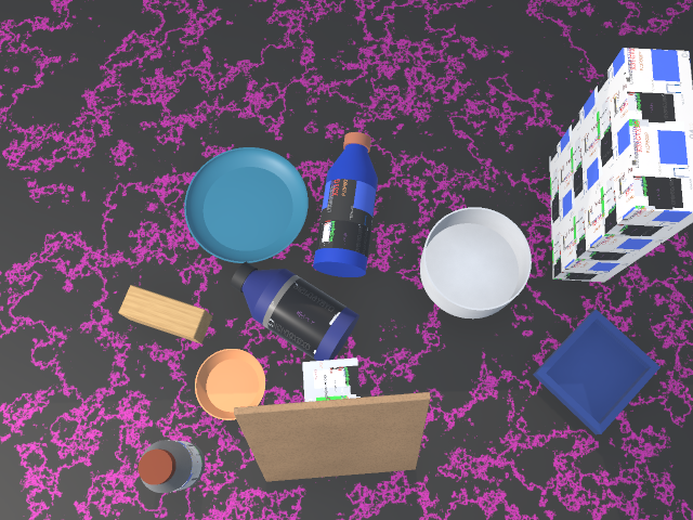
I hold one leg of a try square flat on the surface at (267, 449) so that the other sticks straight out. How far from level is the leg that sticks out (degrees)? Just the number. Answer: 17
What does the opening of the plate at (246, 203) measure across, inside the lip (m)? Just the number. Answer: 0.13
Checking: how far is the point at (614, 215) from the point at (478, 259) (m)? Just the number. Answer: 0.19
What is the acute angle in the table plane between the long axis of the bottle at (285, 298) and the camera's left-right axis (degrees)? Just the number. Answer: 33
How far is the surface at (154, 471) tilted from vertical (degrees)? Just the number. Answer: 90
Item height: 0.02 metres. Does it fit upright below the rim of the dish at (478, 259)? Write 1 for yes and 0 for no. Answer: 1
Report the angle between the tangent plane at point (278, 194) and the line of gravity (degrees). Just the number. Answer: 90
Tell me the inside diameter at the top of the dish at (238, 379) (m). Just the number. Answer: 0.07
